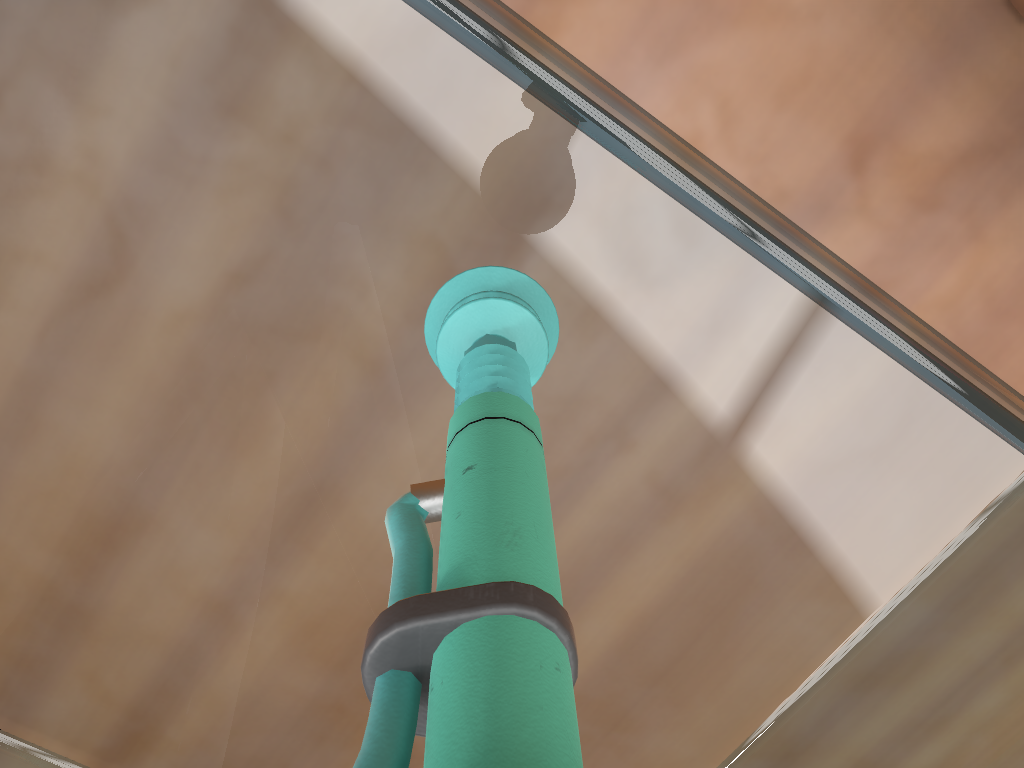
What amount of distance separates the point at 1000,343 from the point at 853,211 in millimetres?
70

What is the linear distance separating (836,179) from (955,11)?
2.09 inches

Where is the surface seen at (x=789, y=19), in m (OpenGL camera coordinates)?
(0.076, 0.100, -0.259)

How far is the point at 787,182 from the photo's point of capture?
27.8 centimetres

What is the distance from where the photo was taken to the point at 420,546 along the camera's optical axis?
0.479 ft

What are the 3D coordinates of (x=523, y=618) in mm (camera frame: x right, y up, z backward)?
(1, -29, -117)

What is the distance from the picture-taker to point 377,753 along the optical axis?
0.108 m

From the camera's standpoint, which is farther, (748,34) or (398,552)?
(748,34)

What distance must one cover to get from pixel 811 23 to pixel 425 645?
215mm

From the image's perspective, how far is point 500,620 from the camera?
116 millimetres

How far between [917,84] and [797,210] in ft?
0.153

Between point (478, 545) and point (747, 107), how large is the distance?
18.5cm

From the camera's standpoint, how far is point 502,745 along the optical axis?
0.098 m

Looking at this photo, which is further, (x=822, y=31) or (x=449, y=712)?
(x=822, y=31)

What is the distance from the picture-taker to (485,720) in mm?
101

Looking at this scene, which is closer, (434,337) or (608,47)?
(434,337)

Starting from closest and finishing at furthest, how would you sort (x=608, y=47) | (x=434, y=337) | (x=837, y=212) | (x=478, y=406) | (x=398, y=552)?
(x=398, y=552) < (x=478, y=406) < (x=434, y=337) < (x=608, y=47) < (x=837, y=212)

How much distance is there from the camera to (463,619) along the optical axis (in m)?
0.117

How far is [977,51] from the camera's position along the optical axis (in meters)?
0.265

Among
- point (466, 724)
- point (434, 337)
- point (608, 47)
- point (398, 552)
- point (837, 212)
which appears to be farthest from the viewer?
point (837, 212)

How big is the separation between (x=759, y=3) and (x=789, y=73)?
0.069 feet

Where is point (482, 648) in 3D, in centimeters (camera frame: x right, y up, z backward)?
(-0.3, -3.1, -11.2)

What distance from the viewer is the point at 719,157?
27.5 centimetres
